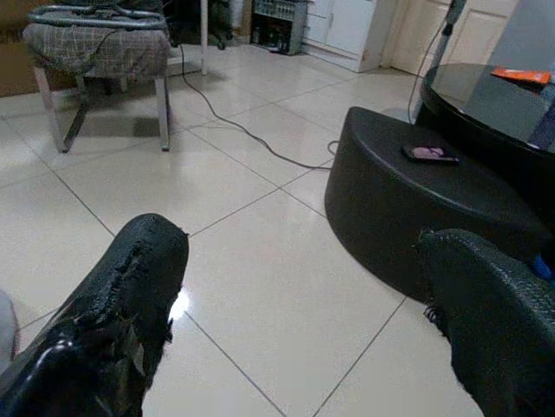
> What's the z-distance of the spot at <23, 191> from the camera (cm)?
110.1 centimetres
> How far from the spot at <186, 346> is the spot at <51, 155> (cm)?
91.1 centimetres
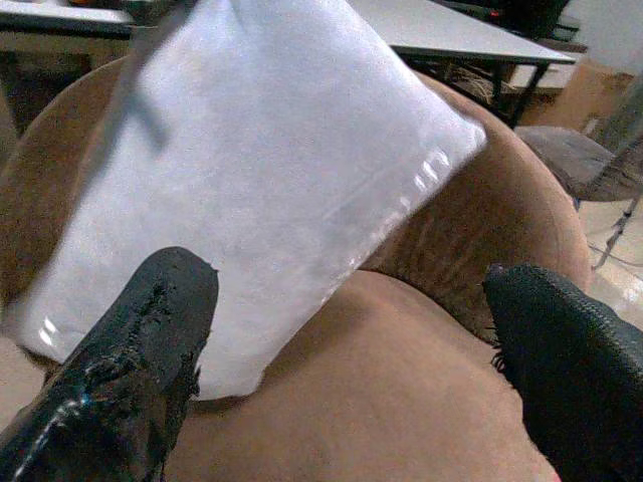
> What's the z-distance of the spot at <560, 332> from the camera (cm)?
7.7 centimetres
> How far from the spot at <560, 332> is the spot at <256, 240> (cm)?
31.5 centimetres
